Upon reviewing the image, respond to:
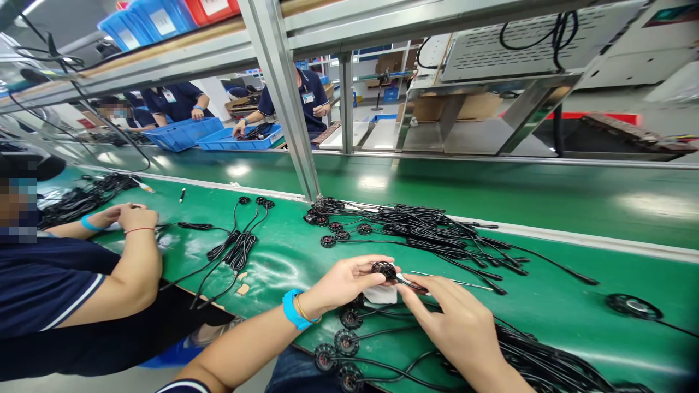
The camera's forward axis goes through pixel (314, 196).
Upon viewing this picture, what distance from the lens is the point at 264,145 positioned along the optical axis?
103.5 centimetres

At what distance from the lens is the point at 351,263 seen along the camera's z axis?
0.289 meters

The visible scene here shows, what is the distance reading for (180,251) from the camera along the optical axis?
496 mm

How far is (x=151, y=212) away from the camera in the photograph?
0.515 m

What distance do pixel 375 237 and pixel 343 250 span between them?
0.310 ft

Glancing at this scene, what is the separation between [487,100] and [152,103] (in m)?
2.412

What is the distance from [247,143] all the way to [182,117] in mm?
1002

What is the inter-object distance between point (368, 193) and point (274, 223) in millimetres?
578

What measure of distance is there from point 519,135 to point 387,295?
0.821m

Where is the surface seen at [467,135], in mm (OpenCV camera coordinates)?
(774, -411, 870)

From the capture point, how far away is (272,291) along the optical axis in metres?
0.355

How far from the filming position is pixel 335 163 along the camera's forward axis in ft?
2.715

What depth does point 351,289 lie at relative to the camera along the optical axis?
0.255m

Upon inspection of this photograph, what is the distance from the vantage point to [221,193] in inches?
27.98

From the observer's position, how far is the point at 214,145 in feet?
3.832

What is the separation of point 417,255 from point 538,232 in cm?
30.5

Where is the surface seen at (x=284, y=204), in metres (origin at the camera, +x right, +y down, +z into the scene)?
(-0.108, 0.036, 0.603)

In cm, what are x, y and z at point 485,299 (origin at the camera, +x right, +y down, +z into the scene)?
(30.8, 24.6, 30.9)
